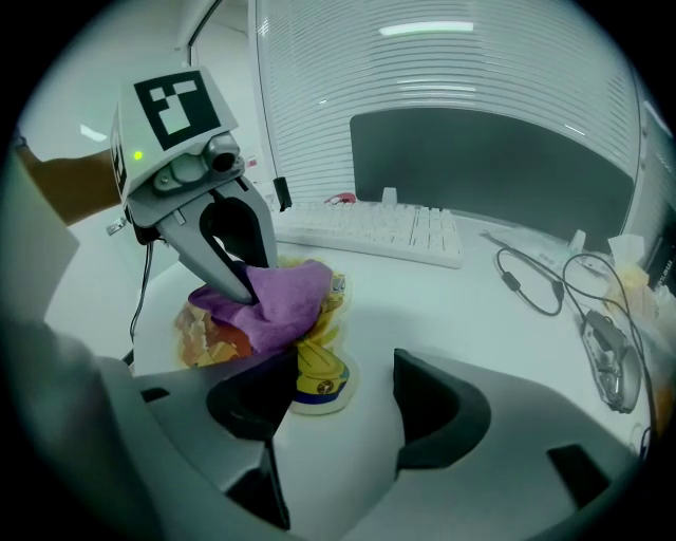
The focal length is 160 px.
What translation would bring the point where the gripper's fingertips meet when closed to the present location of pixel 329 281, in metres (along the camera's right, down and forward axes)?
(-0.003, -0.043, 0.032)

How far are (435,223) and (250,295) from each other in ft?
0.853

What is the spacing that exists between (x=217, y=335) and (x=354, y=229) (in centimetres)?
21.8

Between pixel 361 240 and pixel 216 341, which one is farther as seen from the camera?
pixel 361 240

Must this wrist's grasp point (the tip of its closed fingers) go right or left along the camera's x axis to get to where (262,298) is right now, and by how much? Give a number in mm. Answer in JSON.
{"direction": "left", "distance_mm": 55}

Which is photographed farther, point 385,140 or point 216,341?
point 385,140

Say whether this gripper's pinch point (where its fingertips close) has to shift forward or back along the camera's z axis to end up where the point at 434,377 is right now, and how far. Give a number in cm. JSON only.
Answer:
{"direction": "back", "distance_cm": 5.5}

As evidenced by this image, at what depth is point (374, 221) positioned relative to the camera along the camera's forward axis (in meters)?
0.244

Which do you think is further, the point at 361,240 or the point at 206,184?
the point at 361,240

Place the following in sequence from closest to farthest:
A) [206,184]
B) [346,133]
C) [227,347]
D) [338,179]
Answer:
[206,184]
[227,347]
[346,133]
[338,179]

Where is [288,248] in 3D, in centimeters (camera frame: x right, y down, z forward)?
(-9.0, -3.7, 27.2)

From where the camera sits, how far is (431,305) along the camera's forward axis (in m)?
0.139

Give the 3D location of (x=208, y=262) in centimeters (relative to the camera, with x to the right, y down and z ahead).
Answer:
(-9.9, -0.5, 10.0)

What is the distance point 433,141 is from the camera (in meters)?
0.272

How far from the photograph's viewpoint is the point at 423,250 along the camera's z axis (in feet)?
0.608

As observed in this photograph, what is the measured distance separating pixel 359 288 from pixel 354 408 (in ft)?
0.367

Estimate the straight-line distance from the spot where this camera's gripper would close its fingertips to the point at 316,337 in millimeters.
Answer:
23

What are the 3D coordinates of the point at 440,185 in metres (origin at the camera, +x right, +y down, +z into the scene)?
(0.243, -0.204, 0.321)

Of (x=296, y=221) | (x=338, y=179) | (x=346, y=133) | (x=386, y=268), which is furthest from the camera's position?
(x=338, y=179)

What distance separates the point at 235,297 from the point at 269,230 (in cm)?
7.3

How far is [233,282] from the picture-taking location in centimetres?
11.5

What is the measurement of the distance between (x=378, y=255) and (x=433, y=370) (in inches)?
6.91

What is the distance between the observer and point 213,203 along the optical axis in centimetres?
10.6

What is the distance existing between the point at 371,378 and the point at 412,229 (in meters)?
0.196

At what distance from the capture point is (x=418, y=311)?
136 mm

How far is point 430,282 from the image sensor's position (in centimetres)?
16.5

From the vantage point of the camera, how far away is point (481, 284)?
0.150m
